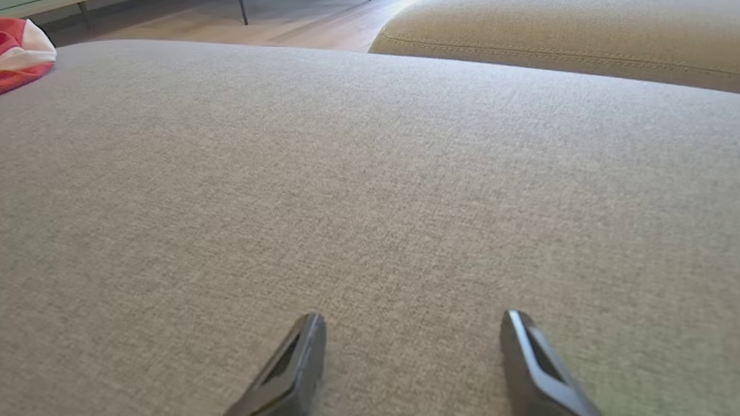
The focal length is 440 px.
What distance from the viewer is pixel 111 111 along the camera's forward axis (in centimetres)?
24.7

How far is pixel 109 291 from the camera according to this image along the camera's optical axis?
0.13 meters

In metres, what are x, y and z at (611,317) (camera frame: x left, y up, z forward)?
(-0.061, -0.027, 0.104)

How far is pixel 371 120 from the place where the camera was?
0.21m

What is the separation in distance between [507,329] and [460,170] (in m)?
0.08

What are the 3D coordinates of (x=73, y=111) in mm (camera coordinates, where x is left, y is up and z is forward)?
(158, 50, 254)

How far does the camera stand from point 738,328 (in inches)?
3.80

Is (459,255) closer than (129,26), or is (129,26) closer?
(459,255)

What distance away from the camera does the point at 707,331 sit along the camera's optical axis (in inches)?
3.82

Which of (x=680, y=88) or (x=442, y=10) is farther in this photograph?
(x=442, y=10)

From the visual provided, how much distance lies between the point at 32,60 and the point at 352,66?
0.23m

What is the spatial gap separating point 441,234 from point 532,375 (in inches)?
2.55

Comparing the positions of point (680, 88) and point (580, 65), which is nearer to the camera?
point (680, 88)

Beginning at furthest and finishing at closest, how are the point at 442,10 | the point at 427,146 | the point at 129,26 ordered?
the point at 129,26 > the point at 442,10 > the point at 427,146

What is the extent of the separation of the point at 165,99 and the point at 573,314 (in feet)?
0.77

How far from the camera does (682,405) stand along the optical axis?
8.3 centimetres

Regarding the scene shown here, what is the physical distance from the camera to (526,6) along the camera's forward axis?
549 millimetres

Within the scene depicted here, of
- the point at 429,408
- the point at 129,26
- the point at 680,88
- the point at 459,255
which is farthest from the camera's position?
the point at 129,26

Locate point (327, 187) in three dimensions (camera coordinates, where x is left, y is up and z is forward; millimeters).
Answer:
(15, 7, 164)

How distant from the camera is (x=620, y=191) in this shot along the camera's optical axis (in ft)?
0.49

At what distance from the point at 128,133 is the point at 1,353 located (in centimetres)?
12.8

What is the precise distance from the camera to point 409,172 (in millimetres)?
169

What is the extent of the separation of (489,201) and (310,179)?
0.07 meters
